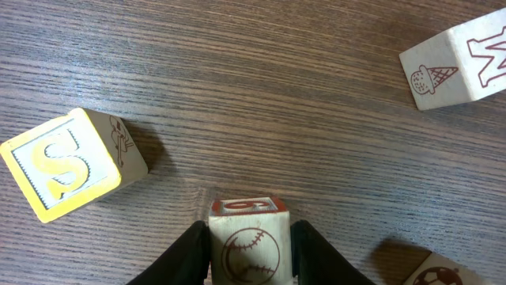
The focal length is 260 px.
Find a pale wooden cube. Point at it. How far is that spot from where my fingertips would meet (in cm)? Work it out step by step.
Where the fingertips would meet: pixel (250, 234), depth ≈ 9.5 cm
Pale wooden cube: pixel (248, 221), depth ≈ 9.1 cm
Forward = object depth - fingertip depth = 9.1 - 9.5 = -0.4 cm
Right of the fingertips ≈ -0.1 cm
Down from the fingertips ≈ -0.6 cm
Straight-line distance = sqrt(forward^2 + right^2 + down^2) = sqrt((-0.4)^2 + (-0.1)^2 + (-0.6)^2) = 0.7 cm
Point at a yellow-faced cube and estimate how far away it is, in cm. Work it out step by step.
Position in the image: (74, 159)
Edge pixels: (54, 119), (93, 200)
Span in pixels = sqrt((93 - 54)^2 + (200 - 119)^2) = 90 px
Actual span ≈ 3.0 cm
Distance from the camera = focal length * actual span / span in pixels = 260 * 3.0 / 90 = 8.7 cm
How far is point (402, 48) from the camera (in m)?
0.13
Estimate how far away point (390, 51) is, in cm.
12.9
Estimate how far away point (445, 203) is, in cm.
13.1
